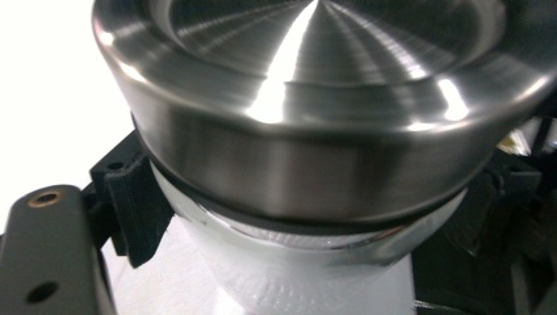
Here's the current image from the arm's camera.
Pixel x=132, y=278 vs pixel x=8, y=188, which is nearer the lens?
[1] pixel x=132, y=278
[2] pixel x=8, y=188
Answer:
1
